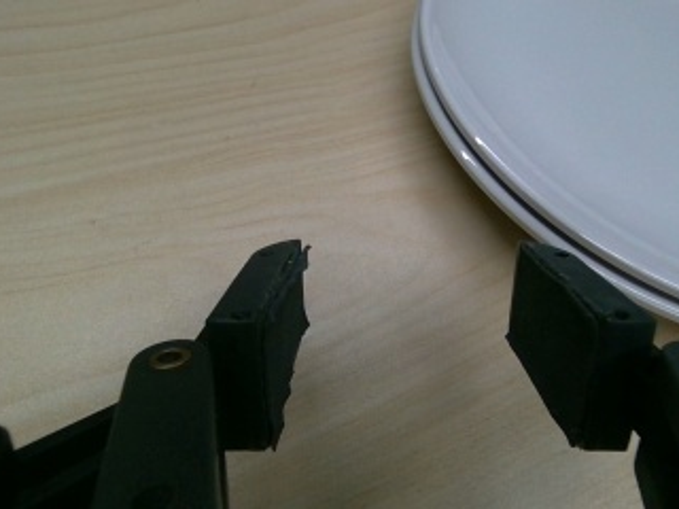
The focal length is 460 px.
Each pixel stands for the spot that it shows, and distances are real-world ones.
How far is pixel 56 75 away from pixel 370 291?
0.132m

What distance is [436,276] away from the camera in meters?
0.133

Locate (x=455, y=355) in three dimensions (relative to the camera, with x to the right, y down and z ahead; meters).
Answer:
(0.031, 0.027, 0.121)

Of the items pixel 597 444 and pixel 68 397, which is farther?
pixel 68 397

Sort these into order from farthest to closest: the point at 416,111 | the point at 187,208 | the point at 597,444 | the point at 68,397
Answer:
the point at 416,111
the point at 187,208
the point at 68,397
the point at 597,444

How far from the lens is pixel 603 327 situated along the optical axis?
0.061m

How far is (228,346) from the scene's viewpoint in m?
0.075

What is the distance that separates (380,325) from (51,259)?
0.090m

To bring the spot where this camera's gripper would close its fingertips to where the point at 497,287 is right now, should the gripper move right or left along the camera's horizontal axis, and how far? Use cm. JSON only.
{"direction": "right", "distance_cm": 2.9}

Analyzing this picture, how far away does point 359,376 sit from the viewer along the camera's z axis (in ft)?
0.383

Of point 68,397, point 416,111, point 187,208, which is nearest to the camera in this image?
point 68,397

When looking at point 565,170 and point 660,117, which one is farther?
point 660,117

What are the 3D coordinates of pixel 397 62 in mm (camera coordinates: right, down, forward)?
(23, -76, 180)

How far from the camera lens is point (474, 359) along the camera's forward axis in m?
0.121

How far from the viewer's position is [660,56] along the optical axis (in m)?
0.189

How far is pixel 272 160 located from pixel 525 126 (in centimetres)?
8.7

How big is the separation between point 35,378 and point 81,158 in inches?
2.68

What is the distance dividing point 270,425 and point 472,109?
0.341 feet

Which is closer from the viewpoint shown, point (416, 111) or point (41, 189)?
point (41, 189)

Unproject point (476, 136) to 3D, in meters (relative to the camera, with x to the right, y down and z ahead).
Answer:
(0.039, -0.033, 0.128)

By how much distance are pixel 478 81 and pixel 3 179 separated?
0.154 m

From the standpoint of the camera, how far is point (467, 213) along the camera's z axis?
0.145 meters

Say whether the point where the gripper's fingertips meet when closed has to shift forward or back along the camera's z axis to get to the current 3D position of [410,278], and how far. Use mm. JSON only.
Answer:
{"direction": "forward", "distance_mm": 19}

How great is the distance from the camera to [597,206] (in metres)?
0.140

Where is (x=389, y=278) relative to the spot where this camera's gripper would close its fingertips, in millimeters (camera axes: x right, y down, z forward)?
(-3, -1, 19)

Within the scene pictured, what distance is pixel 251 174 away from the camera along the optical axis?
0.147 metres

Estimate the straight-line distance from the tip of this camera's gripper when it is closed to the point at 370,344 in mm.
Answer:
21
